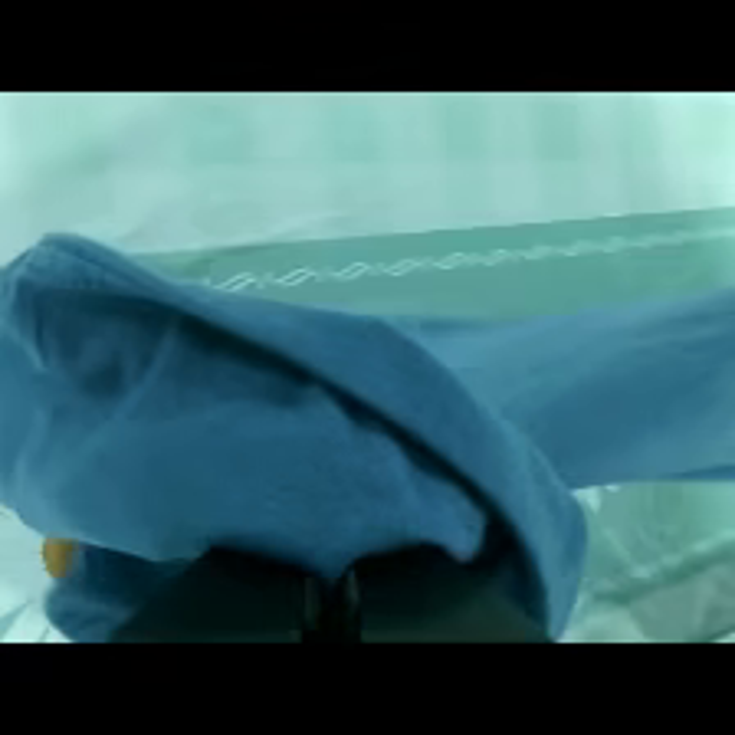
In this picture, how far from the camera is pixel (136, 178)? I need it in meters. Around 0.378 meters.
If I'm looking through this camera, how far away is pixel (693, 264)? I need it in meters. Around 0.581 meters.
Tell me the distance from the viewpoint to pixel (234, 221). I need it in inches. Around 15.8 inches.
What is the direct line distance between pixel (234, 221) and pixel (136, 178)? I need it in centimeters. Around 5.3 centimeters.
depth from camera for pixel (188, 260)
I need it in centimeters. Around 38.9 centimeters.
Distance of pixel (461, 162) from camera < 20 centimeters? No.
